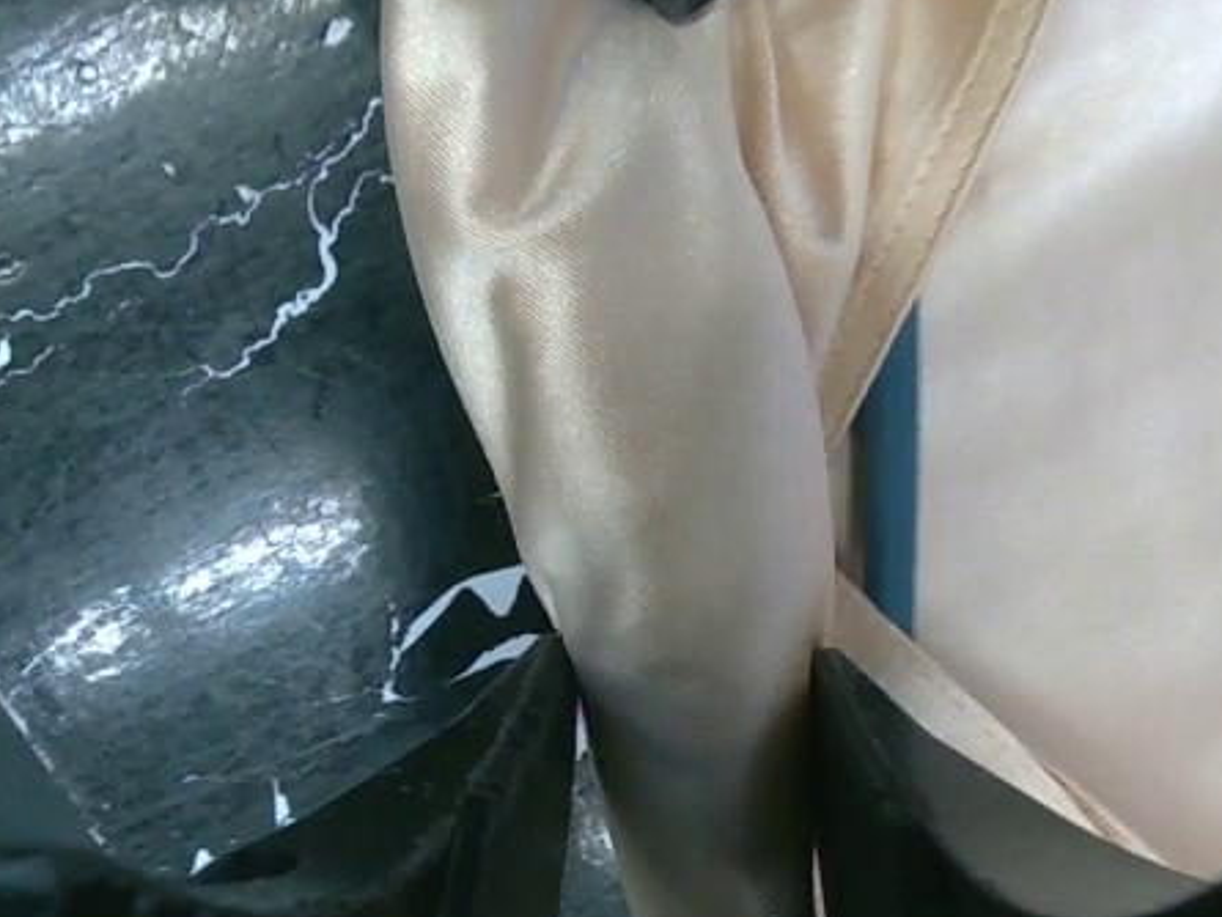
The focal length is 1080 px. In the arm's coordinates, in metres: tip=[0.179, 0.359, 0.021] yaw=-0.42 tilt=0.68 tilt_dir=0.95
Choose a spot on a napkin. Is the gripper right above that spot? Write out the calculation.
Napkin: pixel (665, 547)
Going straight down, the gripper lands at: (690, 670)
Offset right in the image ≈ -0.005 m
Offset up in the image ≈ 0.021 m
Image right, in the arm's axes = (cos(yaw), sin(yaw)) = (cos(-0.42), sin(-0.42)) = (0.913, -0.408)
Image up, in the arm's axes = (-sin(yaw), cos(yaw)) = (0.408, 0.913)
Move = offset right · image right + offset up · image up = -0.005 · (0.913, -0.408) + 0.021 · (0.408, 0.913) = (0.004, 0.021) m
Target = tip + move = (0.179, 0.359) + (0.004, 0.021) = (0.183, 0.380) m
Distance to move = √(0.004² + 0.021²) = 0.021 m
Lined up (within 0.02 m)? 0.021 ≥ 0.02, so no
